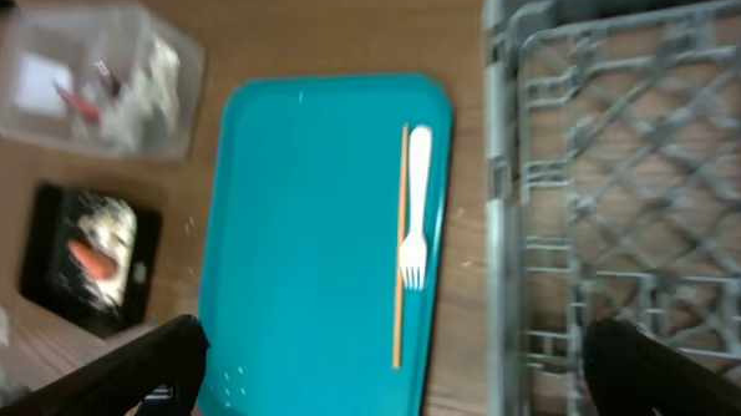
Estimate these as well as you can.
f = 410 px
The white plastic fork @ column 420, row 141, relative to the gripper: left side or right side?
My answer: right.
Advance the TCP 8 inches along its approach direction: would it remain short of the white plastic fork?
Yes.
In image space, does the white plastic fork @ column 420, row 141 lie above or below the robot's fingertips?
The white plastic fork @ column 420, row 141 appears above the robot's fingertips in the photo.
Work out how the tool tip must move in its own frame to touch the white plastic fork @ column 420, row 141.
Go 0.9 inches right, 2.0 inches down and 12.2 inches forward.
